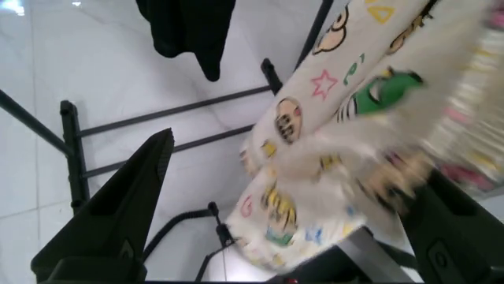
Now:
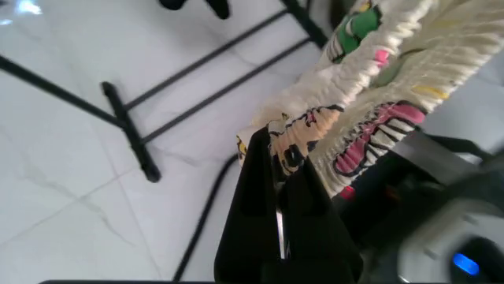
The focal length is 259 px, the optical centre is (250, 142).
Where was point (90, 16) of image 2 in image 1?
[78, 36]
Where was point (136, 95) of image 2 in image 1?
[97, 123]
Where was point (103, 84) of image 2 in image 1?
[64, 102]
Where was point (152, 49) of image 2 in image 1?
[130, 84]
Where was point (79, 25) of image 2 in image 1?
[63, 40]
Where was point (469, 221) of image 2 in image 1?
out of view
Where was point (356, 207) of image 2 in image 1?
out of view
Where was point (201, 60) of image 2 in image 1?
[177, 109]
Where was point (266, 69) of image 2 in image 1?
[238, 134]
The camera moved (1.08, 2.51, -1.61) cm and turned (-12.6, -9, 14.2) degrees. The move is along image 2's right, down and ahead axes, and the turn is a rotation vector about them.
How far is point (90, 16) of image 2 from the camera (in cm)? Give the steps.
Same point in image 1: (78, 36)
Lens distortion: small
With the camera's turn undone = (78, 36) rotated by (12.6, 9, -14.2) degrees = (91, 20)
Disparity in y = 20 − 16 = 4 px, too small to triangulate
Estimated depth ≈ 100.7 cm
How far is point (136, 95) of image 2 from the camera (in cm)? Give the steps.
Same point in image 1: (97, 123)
Lens distortion: small
With the camera's turn undone = (97, 123) rotated by (12.6, 9, -14.2) degrees = (138, 100)
Disparity in y = 100 − 95 = 5 px, too small to triangulate
Estimated depth ≈ 90.8 cm
